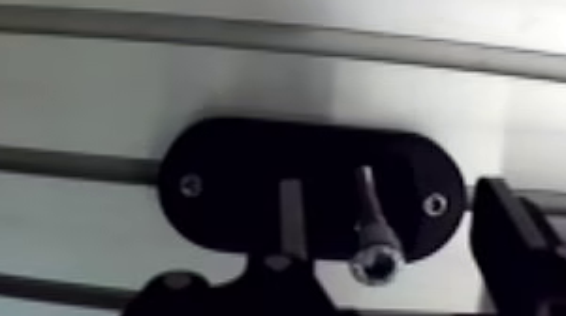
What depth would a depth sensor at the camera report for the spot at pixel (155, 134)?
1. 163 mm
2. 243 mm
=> 2. 243 mm
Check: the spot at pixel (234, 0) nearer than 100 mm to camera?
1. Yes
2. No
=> 2. No
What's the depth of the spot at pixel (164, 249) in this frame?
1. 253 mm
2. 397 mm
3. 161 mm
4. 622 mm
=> 1. 253 mm
